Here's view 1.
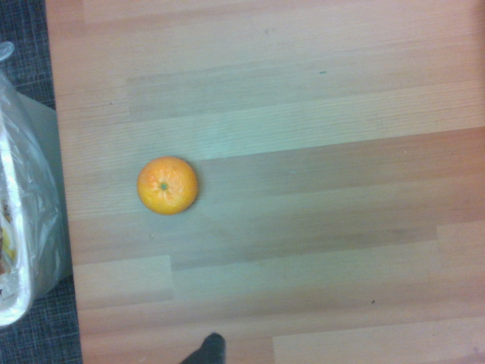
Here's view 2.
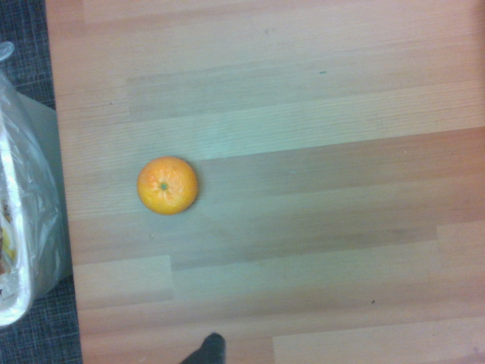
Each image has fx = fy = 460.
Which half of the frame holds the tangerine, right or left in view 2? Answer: left
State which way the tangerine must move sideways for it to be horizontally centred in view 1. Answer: right
